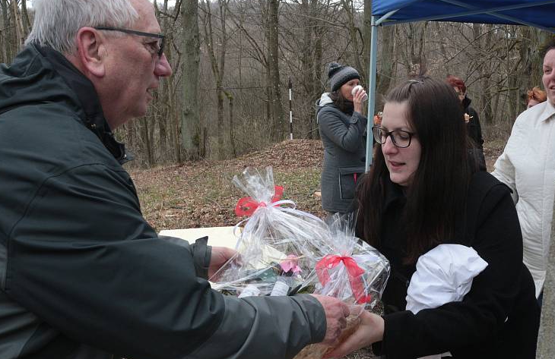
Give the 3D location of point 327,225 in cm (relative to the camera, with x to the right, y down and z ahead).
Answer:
(20, 19, 196)

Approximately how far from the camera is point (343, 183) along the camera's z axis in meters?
4.34

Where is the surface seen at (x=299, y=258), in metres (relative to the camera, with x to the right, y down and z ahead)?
(0.08, 0.29, 1.77)

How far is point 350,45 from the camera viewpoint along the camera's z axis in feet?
63.5

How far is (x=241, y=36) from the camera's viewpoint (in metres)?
20.8

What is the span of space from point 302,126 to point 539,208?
16.9 metres

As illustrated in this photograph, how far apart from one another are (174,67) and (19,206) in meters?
18.4

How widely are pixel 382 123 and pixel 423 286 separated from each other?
636 millimetres

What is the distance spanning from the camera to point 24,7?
1394 cm

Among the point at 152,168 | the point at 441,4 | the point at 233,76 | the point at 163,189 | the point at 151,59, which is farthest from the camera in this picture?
the point at 233,76

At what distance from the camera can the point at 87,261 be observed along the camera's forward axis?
1.02 metres

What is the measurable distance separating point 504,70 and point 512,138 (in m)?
13.5

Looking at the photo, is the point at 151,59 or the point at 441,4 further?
the point at 441,4

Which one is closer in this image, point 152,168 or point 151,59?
point 151,59

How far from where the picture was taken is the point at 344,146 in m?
4.22

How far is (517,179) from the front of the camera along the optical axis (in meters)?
2.98

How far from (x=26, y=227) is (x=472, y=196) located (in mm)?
1442

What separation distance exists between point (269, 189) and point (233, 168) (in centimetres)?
1036

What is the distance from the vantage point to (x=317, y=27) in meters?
18.8

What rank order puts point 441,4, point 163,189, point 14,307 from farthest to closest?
point 163,189, point 441,4, point 14,307

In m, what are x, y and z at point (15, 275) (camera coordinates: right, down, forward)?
(-0.57, 0.21, 1.03)

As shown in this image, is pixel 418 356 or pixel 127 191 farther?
pixel 418 356

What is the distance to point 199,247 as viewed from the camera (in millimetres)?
1926
